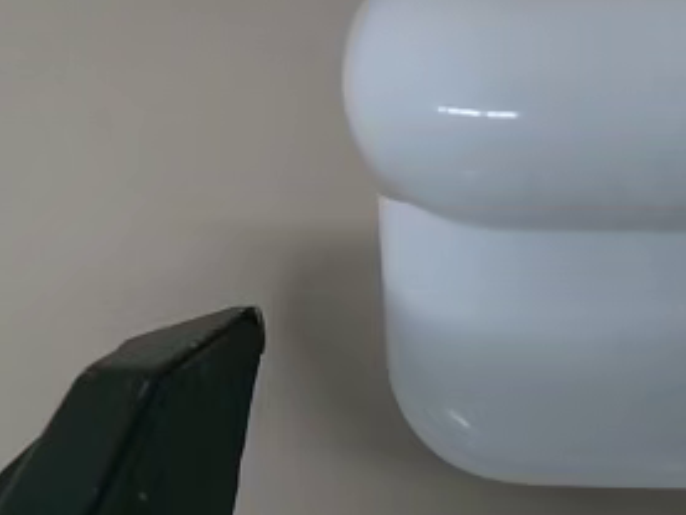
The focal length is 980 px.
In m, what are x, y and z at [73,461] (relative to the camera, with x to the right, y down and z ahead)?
(-0.019, 0.014, 0.070)

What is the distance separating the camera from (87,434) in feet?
0.238

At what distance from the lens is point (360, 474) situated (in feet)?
0.338

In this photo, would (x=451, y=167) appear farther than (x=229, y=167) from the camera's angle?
No

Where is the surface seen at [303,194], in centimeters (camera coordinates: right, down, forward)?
(-0.4, -0.6, 10.0)

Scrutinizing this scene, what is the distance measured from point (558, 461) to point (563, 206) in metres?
0.026

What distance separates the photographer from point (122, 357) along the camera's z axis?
3.24 inches

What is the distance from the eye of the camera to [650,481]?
0.087 m

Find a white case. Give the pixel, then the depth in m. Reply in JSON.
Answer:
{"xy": [662, 226], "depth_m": 0.078}

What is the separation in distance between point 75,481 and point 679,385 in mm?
50

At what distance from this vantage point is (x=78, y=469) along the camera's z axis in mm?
70

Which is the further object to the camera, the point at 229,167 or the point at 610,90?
the point at 229,167

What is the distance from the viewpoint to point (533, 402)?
8.7cm

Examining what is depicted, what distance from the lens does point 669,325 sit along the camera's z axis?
81mm

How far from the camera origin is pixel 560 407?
86 millimetres

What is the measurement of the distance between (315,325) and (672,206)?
42 mm
